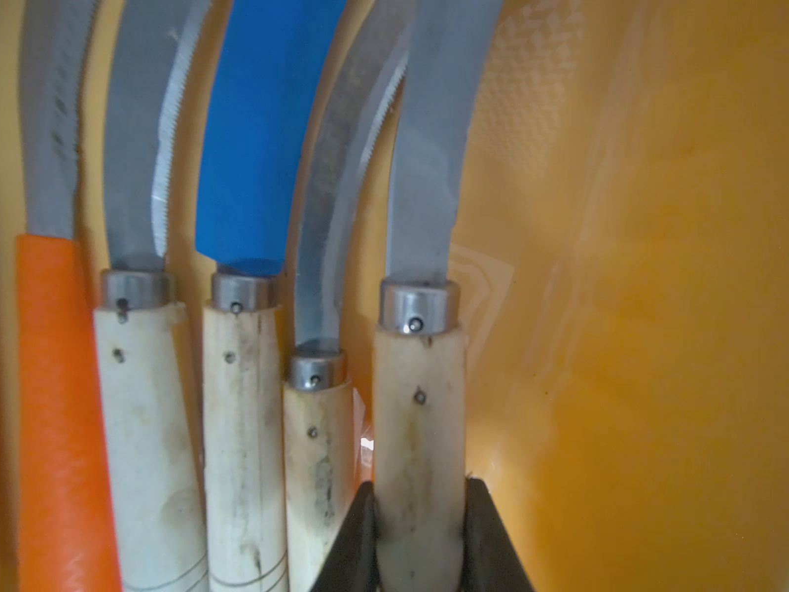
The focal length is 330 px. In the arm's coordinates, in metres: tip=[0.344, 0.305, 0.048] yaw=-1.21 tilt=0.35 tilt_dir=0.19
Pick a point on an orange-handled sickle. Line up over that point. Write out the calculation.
Orange-handled sickle: at (68, 560)
Going straight down, the gripper lands at: (404, 495)
Gap right in the image ≈ -0.094 m
Gap up in the image ≈ -0.016 m
Image right, in the arm's axes = (cos(yaw), sin(yaw)) = (cos(-1.21), sin(-1.21)) = (0.353, -0.936)
Image up, in the arm's axes = (-sin(yaw), cos(yaw)) = (0.936, 0.353)
Move = gap right × image right + gap up × image up = -0.094 × (0.353, -0.936) + (-0.016) × (0.936, 0.353) = (-0.048, 0.082) m
New position = tip + move = (0.344, 0.305) + (-0.048, 0.082) = (0.296, 0.387) m
Distance to move = √((-0.048)² + 0.082²) = 0.095 m
Lined up to begin with (within 0.02 m)? 0.095 ≥ 0.02, so no
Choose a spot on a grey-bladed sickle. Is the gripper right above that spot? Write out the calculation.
Grey-bladed sickle: at (374, 64)
Going straight down, the gripper lands at: (404, 495)
Gap right in the image ≈ -0.008 m
Gap up in the image ≈ 0.106 m
Image right, in the arm's axes = (cos(yaw), sin(yaw)) = (cos(-1.21), sin(-1.21)) = (0.353, -0.936)
Image up, in the arm's axes = (-sin(yaw), cos(yaw)) = (0.936, 0.353)
Move = gap right × image right + gap up × image up = -0.008 × (0.353, -0.936) + 0.106 × (0.936, 0.353) = (0.096, 0.045) m
New position = tip + move = (0.344, 0.305) + (0.096, 0.045) = (0.440, 0.350) m
Distance to move = √(0.096² + 0.045²) = 0.106 m
Lined up (within 0.02 m)? 0.106 ≥ 0.02, so no
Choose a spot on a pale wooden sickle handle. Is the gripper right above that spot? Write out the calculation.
Pale wooden sickle handle: at (416, 362)
Going straight down, the gripper lands at: (404, 495)
Gap right in the image ≈ 0.000 m
Gap up in the image ≈ 0.043 m
Image right, in the arm's axes = (cos(yaw), sin(yaw)) = (cos(-1.21), sin(-1.21)) = (0.353, -0.936)
Image up, in the arm's axes = (-sin(yaw), cos(yaw)) = (0.936, 0.353)
Move = gap right × image right + gap up × image up = 0.000 × (0.353, -0.936) + 0.043 × (0.936, 0.353) = (0.040, 0.015) m
New position = tip + move = (0.344, 0.305) + (0.040, 0.015) = (0.384, 0.320) m
Distance to move = √(0.040² + 0.015²) = 0.043 m
Lined up (within 0.02 m)? 0.043 ≥ 0.02, so no
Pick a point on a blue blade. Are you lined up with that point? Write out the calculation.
Blue blade: at (278, 33)
Going straight down, the gripper lands at: (404, 495)
Gap right in the image ≈ -0.031 m
Gap up in the image ≈ 0.111 m
Image right, in the arm's axes = (cos(yaw), sin(yaw)) = (cos(-1.21), sin(-1.21)) = (0.353, -0.936)
Image up, in the arm's axes = (-sin(yaw), cos(yaw)) = (0.936, 0.353)
Move = gap right × image right + gap up × image up = -0.031 × (0.353, -0.936) + 0.111 × (0.936, 0.353) = (0.093, 0.068) m
New position = tip + move = (0.344, 0.305) + (0.093, 0.068) = (0.437, 0.373) m
Distance to move = √(0.093² + 0.068²) = 0.115 m
Lined up (within 0.02 m)? 0.115 ≥ 0.02, so no
